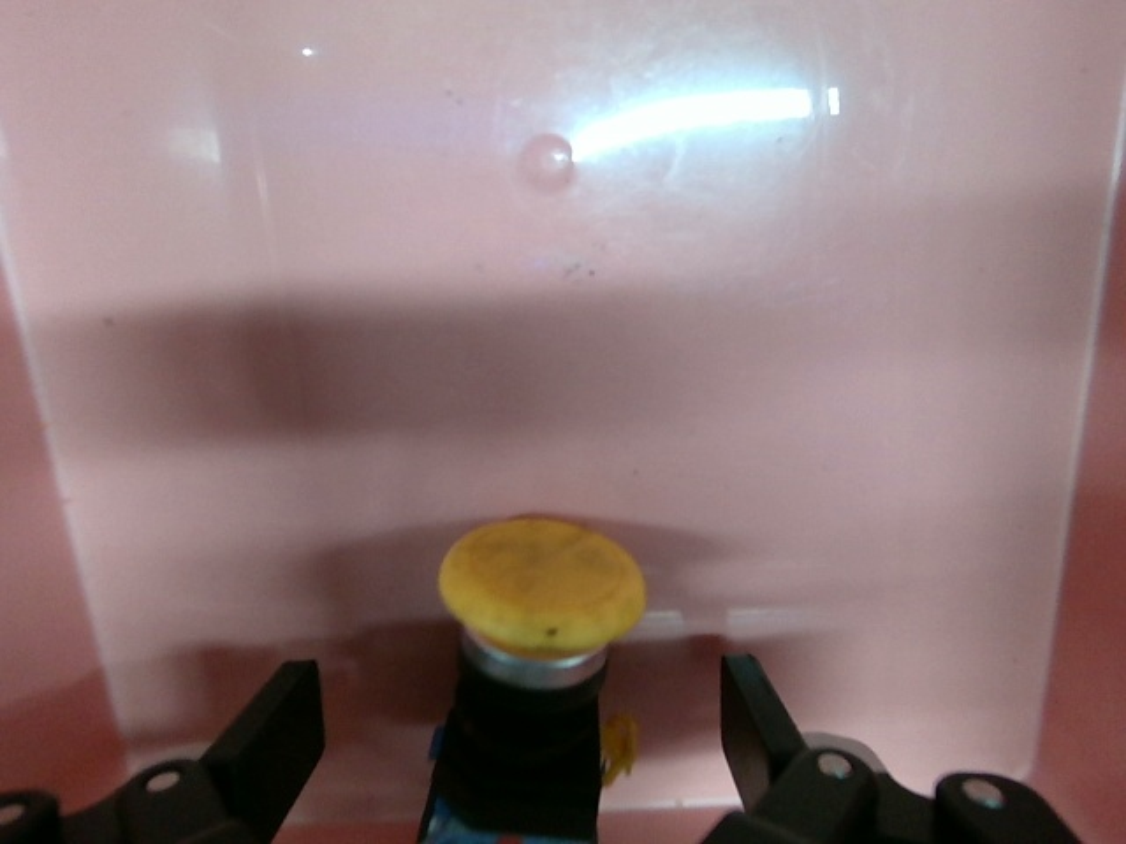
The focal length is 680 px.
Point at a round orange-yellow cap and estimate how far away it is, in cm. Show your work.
Location: (541, 591)
Opposite edges: (438, 571), (645, 605)
Apparent size = √((645 − 438)² + (605 − 571)²) = 210 px
Actual size ≈ 4.0 cm
Depth = focal length × actual size ÷ apparent size = 680 × 4.0 ÷ 210 = 13.0 cm
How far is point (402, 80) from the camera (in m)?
0.123
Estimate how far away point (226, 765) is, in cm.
11.3
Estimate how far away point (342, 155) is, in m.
0.127
